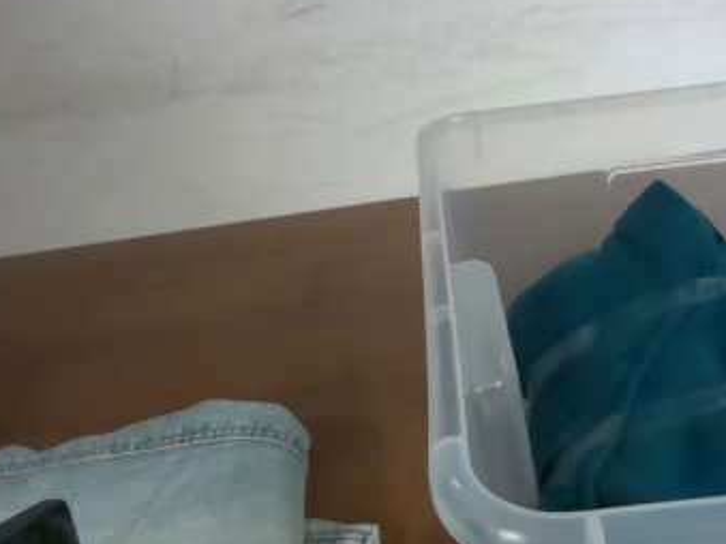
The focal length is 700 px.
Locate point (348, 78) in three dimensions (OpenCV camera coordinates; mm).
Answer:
(-11, -158, 576)

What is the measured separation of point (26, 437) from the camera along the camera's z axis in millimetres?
414

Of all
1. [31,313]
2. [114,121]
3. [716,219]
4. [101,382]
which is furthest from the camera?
[114,121]

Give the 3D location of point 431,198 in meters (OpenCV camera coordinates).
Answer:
(0.028, -0.030, 0.283)

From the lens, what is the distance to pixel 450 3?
1.798ft

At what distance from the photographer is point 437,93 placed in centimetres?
58.0

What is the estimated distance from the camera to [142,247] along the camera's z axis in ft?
2.051

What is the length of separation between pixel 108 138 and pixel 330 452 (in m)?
0.371

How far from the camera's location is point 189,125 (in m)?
0.595

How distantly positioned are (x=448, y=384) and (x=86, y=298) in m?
0.451

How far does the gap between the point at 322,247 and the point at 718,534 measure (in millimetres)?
455

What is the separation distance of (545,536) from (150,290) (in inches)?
18.23

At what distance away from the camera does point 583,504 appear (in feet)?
0.747

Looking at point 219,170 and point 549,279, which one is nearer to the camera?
point 549,279

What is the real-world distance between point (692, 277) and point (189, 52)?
1.416ft

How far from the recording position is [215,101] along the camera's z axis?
587 millimetres

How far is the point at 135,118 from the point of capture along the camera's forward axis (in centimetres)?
59.3

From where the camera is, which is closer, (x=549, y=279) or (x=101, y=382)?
(x=549, y=279)

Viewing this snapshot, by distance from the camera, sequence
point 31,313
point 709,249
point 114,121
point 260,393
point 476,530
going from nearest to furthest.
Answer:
point 476,530
point 709,249
point 260,393
point 31,313
point 114,121

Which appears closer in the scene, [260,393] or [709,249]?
[709,249]

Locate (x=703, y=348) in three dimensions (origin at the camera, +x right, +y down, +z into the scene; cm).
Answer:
(13.5, 3.0, 26.3)

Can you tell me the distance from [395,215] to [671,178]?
10.89 inches

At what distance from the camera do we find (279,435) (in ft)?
0.968
